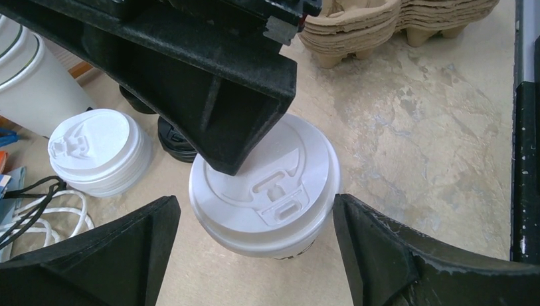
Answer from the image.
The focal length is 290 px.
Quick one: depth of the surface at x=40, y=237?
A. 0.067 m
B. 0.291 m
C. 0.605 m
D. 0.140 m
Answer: B
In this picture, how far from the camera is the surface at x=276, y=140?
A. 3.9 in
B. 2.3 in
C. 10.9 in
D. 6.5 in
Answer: D
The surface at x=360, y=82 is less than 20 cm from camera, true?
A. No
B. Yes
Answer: A
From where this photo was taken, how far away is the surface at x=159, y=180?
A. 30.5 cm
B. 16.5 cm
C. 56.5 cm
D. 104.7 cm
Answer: A
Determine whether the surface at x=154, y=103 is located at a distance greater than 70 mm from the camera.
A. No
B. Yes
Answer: B
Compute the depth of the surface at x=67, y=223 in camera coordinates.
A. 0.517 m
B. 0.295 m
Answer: B
